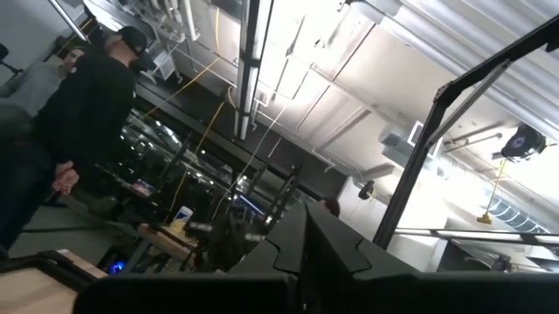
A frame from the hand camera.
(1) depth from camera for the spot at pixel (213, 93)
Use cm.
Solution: 485.6 cm
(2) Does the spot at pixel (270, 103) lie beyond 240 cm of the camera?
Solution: yes
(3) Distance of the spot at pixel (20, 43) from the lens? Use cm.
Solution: 354.5 cm
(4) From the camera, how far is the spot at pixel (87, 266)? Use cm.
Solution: 78.0 cm
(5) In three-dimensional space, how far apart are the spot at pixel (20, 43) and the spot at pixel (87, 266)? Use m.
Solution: 4.293 m
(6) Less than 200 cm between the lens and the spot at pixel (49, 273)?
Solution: yes
